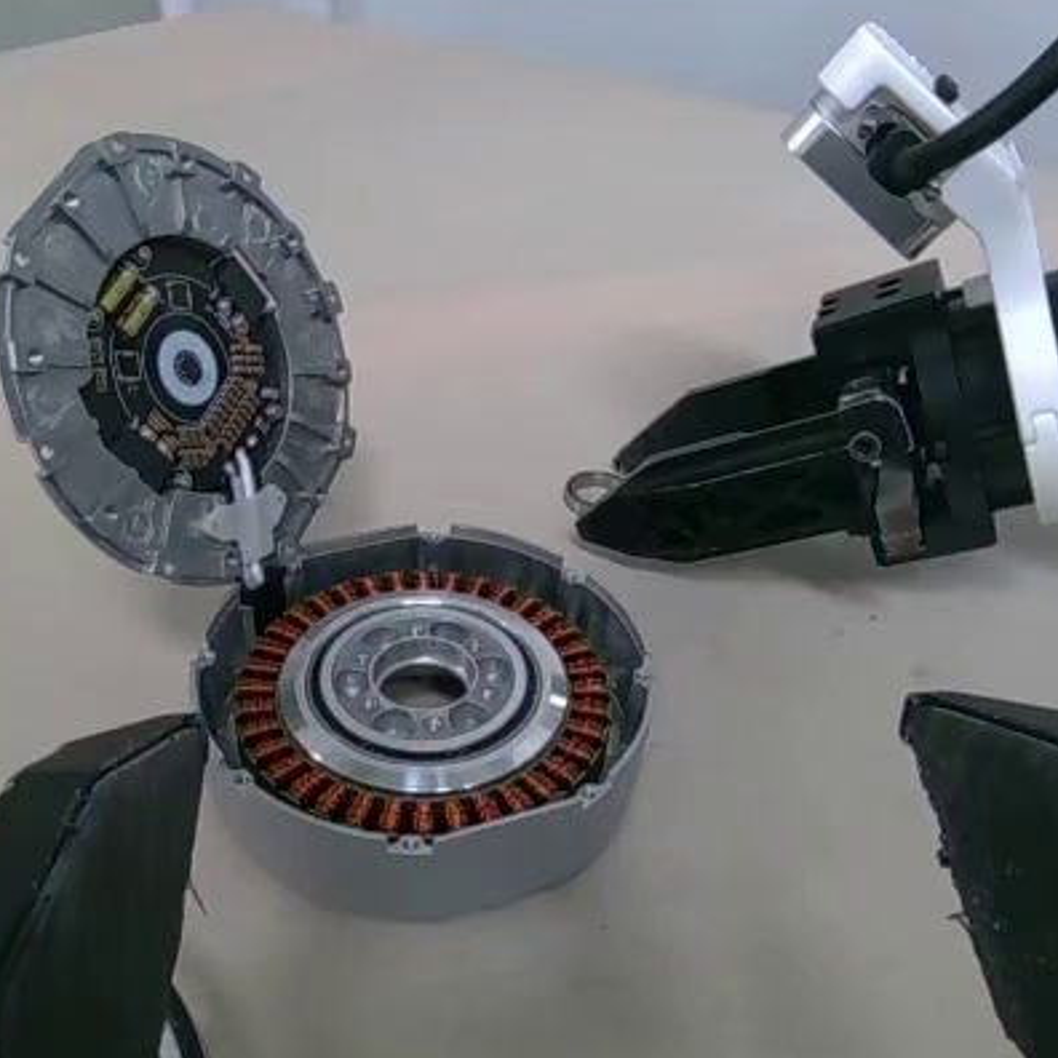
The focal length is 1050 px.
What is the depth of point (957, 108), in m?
0.211
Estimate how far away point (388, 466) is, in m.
0.306
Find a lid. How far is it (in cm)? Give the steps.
Pixel: (174, 370)
Edge pixels: (173, 140), (173, 578)
Span in pixels = 578 − 140 = 438 px
True span ≈ 8.8 cm
Distance from the camera = focal length × true span / span in pixels = 1050 × 8.8 / 438 = 21.1 cm
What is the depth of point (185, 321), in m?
0.216
